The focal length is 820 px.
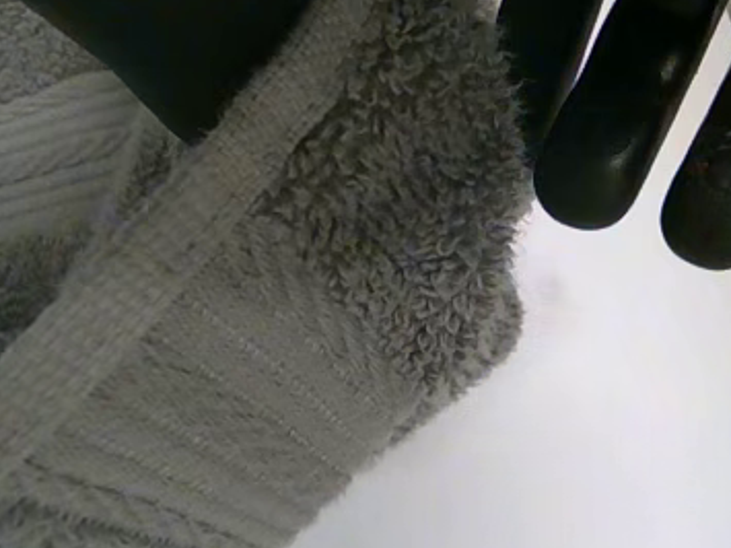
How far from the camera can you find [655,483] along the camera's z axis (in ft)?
1.169

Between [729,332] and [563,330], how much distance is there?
16.7 centimetres

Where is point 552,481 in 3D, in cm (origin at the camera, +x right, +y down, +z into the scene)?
(7.3, 8.1, 31.2)

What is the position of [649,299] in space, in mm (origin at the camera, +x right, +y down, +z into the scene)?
(147, 13, 406)

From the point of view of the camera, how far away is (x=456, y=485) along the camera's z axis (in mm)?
281

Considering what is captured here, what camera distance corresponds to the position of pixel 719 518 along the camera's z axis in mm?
382

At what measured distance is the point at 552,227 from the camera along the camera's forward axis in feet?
1.214

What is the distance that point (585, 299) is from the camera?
36.8cm

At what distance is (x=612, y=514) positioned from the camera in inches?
12.91

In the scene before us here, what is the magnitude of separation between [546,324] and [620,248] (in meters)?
0.088

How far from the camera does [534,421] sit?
0.317 meters

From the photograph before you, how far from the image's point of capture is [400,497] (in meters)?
0.265

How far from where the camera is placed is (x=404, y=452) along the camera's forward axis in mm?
273

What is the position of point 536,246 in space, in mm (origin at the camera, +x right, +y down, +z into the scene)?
(77, -12, 357)
